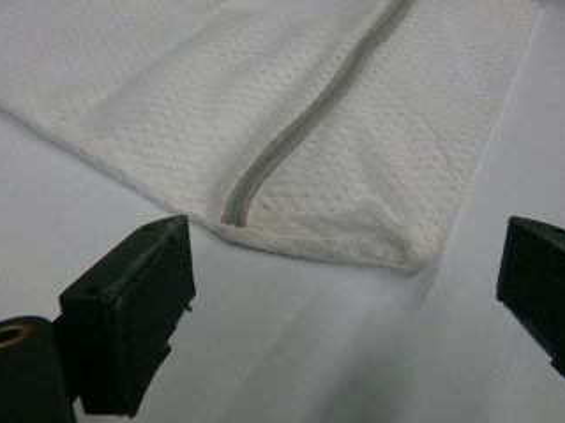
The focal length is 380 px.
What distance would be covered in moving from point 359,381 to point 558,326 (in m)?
0.07

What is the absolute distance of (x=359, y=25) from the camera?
9.77 inches

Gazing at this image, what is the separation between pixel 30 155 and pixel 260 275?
133mm

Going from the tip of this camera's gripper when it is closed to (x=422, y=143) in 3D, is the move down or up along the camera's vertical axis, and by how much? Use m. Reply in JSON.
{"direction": "up", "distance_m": 0.042}

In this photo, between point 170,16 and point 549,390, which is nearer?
point 549,390

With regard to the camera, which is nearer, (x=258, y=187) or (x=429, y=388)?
(x=429, y=388)

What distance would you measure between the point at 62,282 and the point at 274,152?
0.10m

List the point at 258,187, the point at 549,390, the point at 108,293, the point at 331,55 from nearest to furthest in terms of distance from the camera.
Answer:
the point at 108,293 < the point at 549,390 < the point at 258,187 < the point at 331,55

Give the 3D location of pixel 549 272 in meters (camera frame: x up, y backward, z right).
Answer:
(-0.013, -0.075, 0.056)

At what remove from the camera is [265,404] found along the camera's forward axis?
12.4 centimetres

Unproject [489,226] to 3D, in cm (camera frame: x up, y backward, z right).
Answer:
(-0.7, -16.0, 9.0)

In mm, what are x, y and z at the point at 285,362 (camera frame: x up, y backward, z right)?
(-52, -132, 1)

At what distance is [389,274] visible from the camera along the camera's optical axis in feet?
0.49

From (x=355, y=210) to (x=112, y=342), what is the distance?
0.379 ft

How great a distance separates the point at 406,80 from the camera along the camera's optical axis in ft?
0.71

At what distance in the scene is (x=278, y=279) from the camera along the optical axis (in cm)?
15.0

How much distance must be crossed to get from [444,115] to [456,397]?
0.463 ft

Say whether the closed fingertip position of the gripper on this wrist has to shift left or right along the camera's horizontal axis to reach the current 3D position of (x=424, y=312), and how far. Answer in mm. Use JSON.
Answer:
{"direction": "right", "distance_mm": 35}

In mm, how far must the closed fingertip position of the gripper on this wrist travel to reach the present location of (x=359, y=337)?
45

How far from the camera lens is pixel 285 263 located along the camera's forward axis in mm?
153

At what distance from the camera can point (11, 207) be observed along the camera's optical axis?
0.18 m

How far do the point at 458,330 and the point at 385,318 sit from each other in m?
0.03

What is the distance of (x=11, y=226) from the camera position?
171 mm

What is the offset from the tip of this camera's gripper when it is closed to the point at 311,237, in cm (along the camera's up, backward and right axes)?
(-0.3, -4.4, -0.6)

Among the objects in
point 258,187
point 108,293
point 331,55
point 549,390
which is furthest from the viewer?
point 331,55

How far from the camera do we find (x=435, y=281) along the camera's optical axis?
0.15m

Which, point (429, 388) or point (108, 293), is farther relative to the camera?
point (429, 388)
